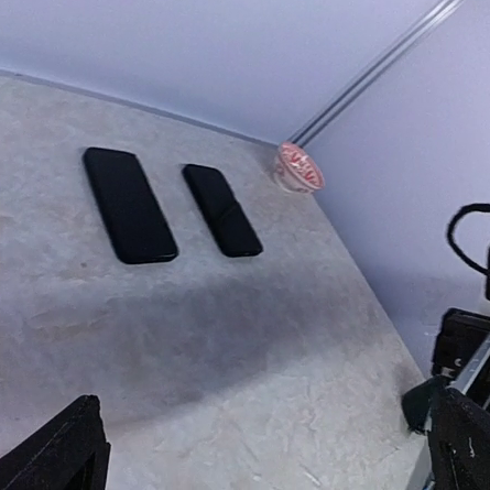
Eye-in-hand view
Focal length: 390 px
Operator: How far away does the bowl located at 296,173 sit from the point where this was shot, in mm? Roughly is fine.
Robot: 688mm
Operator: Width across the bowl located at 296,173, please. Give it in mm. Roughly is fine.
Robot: 94mm
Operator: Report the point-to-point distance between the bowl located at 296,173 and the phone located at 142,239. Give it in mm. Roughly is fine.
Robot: 371mm
